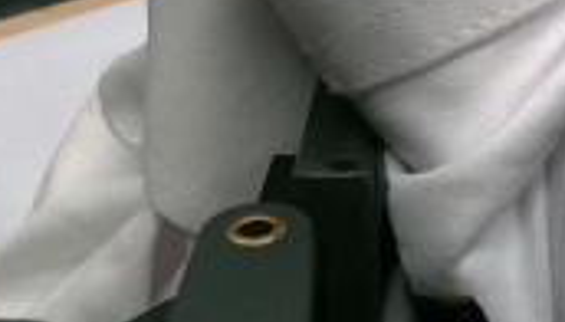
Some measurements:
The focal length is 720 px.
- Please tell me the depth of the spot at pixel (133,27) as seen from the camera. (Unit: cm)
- 48.4 cm.
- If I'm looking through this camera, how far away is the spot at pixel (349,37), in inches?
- 3.2 in.
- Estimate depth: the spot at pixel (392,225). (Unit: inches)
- 3.4 in.
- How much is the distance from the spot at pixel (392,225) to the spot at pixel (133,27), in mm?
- 423 mm.
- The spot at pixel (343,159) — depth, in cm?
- 8.3 cm.
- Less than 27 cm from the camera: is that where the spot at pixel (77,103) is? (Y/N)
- N.
